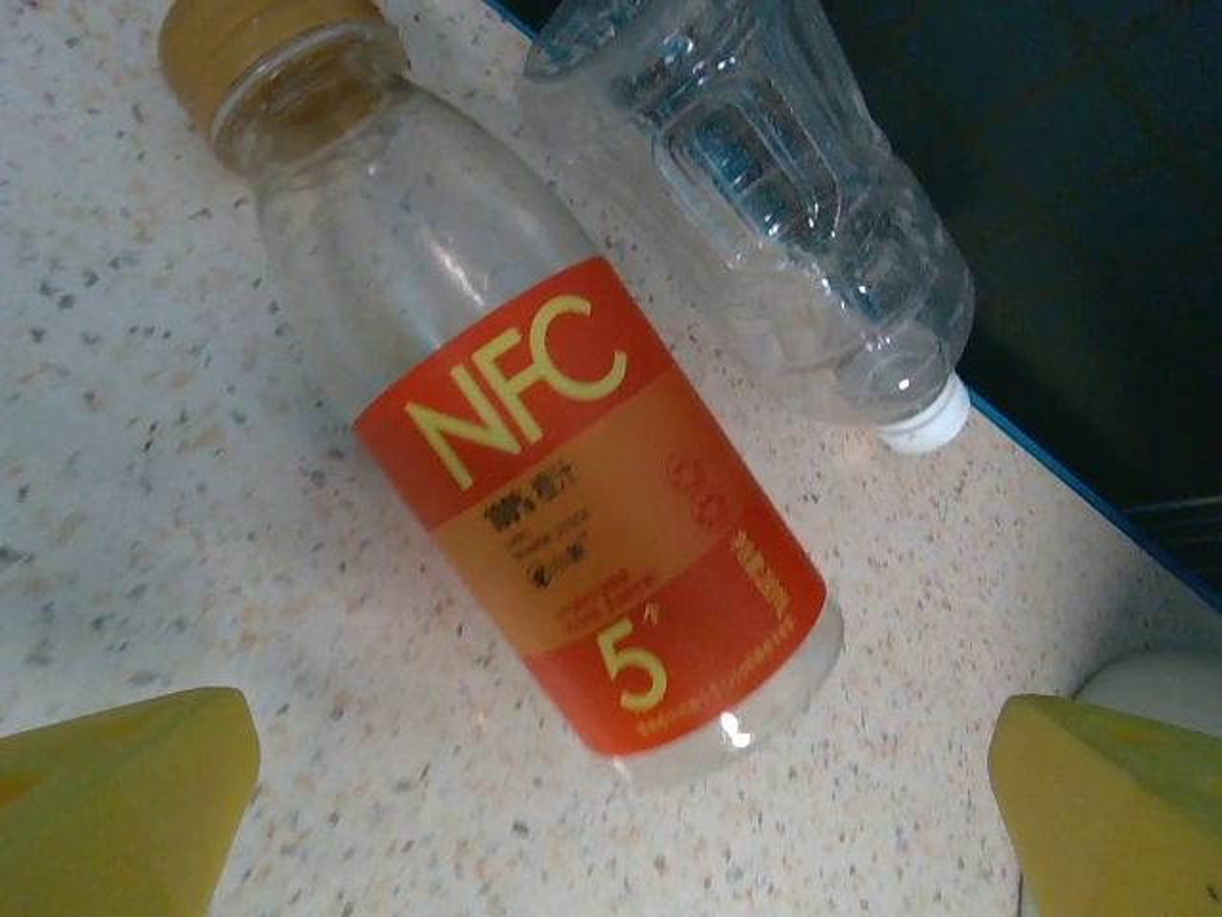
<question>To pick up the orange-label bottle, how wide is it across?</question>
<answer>Around 52 mm across.</answer>
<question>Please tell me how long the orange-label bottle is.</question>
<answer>Estimated 74 mm.</answer>
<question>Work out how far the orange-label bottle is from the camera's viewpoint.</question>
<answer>118 mm, roughly.</answer>
